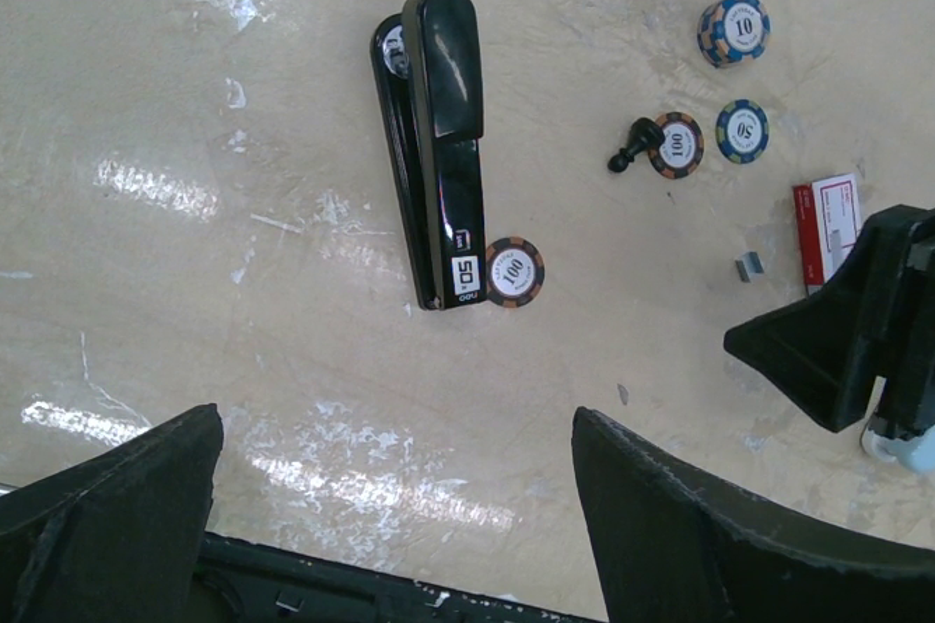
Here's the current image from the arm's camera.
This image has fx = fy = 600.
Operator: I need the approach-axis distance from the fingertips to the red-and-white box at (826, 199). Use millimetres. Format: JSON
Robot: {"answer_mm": 234}
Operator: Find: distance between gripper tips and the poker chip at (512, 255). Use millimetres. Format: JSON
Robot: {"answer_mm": 207}
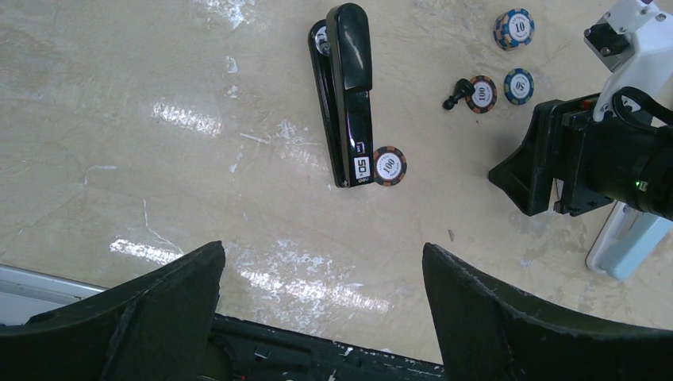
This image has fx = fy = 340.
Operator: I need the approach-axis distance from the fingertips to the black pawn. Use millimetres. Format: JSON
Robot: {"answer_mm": 228}
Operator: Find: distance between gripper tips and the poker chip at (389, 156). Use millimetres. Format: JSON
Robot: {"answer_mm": 207}
